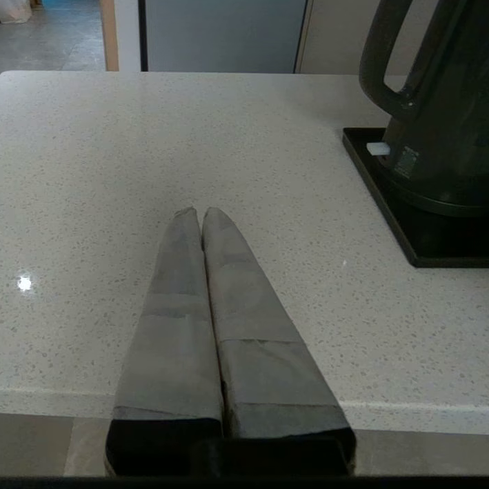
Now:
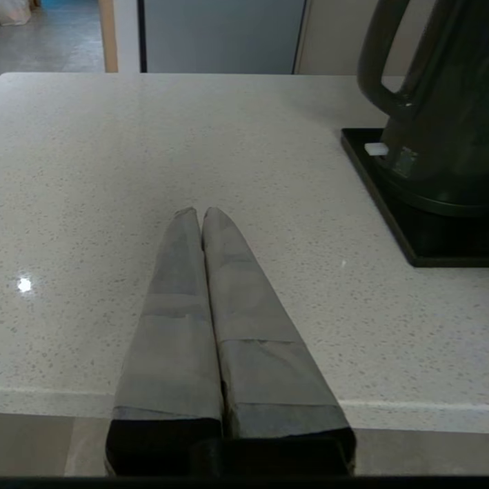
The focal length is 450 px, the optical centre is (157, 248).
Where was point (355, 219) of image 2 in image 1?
[356, 219]
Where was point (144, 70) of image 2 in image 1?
[145, 68]
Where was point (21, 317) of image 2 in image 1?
[21, 317]
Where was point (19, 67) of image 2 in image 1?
[20, 66]
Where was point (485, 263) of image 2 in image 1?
[487, 263]
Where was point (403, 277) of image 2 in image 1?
[405, 278]
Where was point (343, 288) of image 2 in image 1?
[344, 289]
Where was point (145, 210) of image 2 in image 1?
[146, 210]
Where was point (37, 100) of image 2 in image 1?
[38, 98]
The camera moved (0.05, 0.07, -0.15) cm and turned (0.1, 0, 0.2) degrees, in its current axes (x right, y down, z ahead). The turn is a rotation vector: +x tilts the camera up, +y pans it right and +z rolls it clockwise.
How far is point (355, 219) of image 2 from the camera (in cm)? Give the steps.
Same point in image 1: (356, 219)
Lens distortion: small
Without the rotation = (356, 219) rotated by (-0.1, 0, -0.2) degrees = (356, 219)
Disparity in x = 356 - 355 = 1 px, too small to triangulate
Estimated depth ~ 45.7 cm
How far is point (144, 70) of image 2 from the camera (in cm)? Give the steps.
Same point in image 1: (145, 68)
Lens distortion: small
Without the rotation = (145, 68) rotated by (-0.1, 0, -0.2) degrees = (144, 69)
Disparity in y = 69 - 70 = -1 px, too small to triangulate
Estimated depth ~ 174.4 cm
